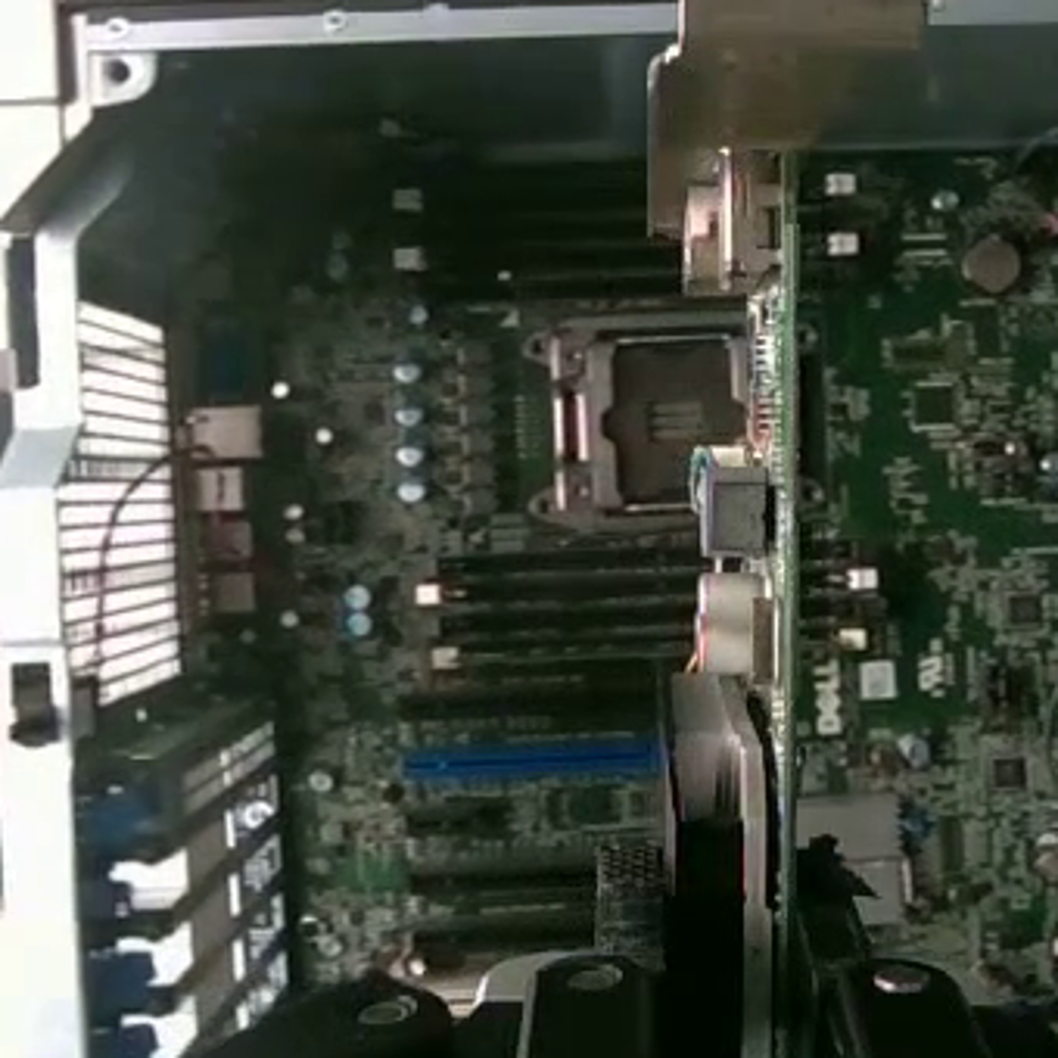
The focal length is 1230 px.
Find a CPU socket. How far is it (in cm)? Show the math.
Pixel: (648, 387)
Edge pixels: (637, 314), (641, 526)
Size in the image = √((641 − 637)² + (526 − 314)²) = 212 px
Physical size ≈ 7.4 cm
Depth = focal length × physical size / size in the image = 1230 × 7.4 / 212 = 42.9 cm
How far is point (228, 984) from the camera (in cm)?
36.8
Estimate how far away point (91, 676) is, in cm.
30.0
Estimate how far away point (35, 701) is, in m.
0.280
